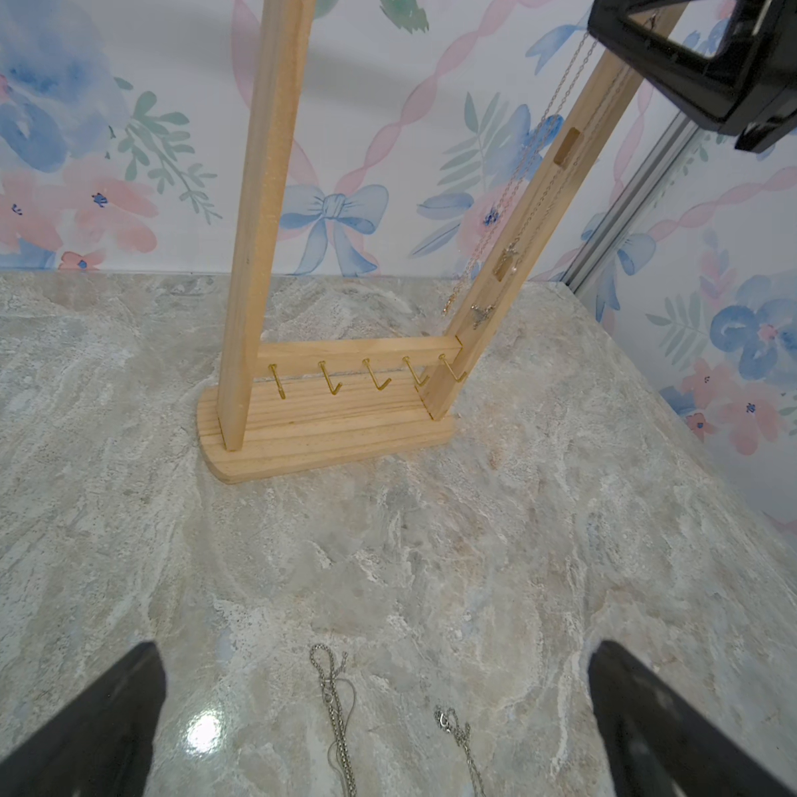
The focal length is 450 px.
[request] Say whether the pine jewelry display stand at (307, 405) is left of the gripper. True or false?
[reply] True.
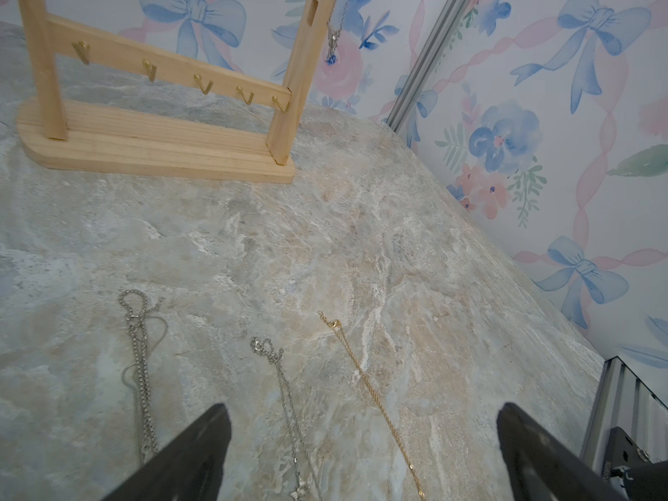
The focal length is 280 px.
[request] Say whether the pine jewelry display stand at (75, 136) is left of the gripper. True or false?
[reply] True.
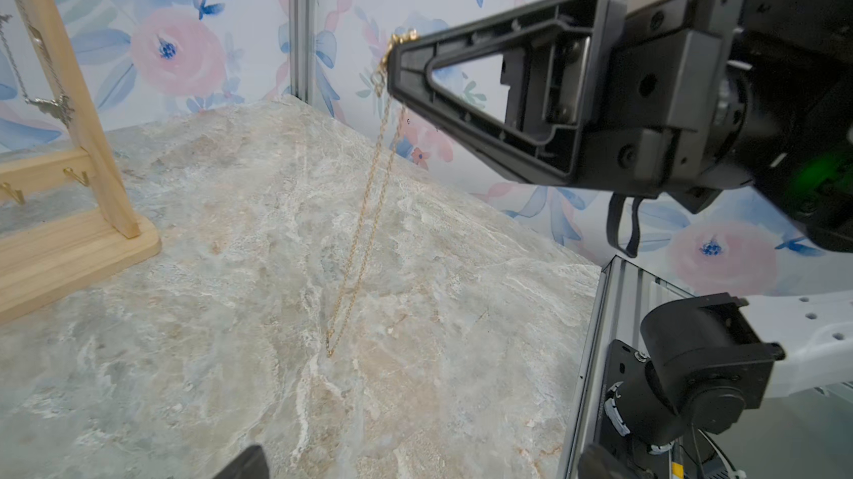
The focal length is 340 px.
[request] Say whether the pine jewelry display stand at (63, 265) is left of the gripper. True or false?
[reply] True.
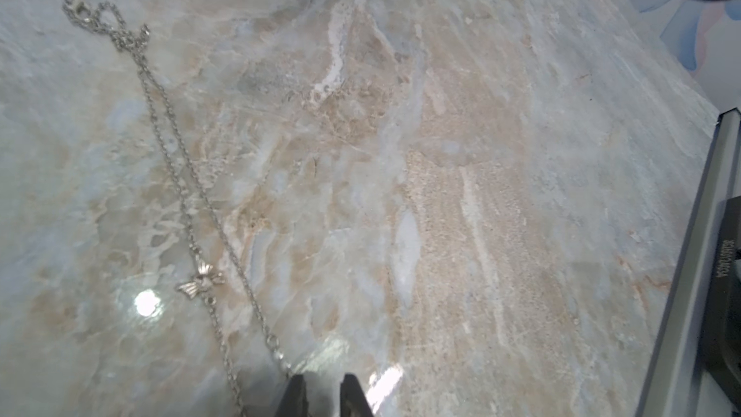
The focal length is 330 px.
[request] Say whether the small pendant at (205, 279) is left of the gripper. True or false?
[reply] True.
